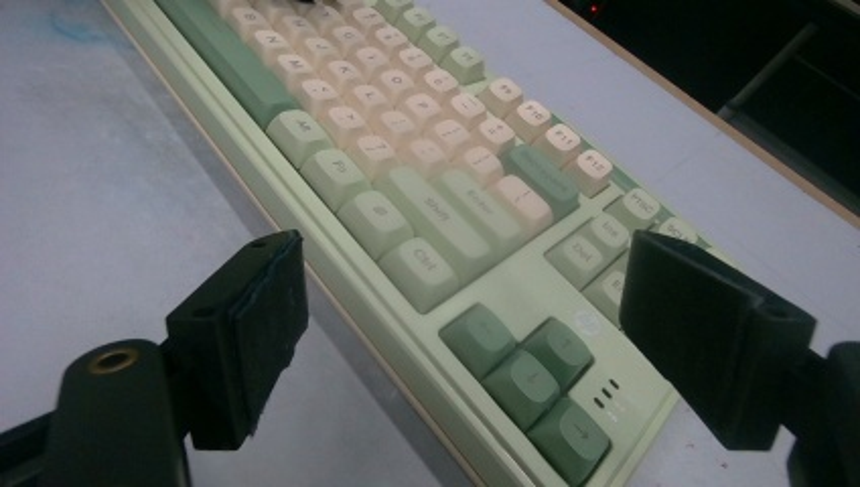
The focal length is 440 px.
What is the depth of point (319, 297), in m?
0.154
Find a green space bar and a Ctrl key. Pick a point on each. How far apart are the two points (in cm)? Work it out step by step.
Green space bar: pixel (254, 86), depth ≈ 17.1 cm
Ctrl key: pixel (412, 264), depth ≈ 14.0 cm
Difference in the image plane ≈ 9.2 cm
Depth difference = 17.1 - 14.0 = 3.1 cm
Straight-line distance = √(difference in the image plane² + depth difference²) = √(9.2² + 3.1²) = 9.7 cm
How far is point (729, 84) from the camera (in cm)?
139.8
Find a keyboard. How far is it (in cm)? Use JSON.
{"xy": [467, 214], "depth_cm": 16.3}
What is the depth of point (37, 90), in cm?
17.0
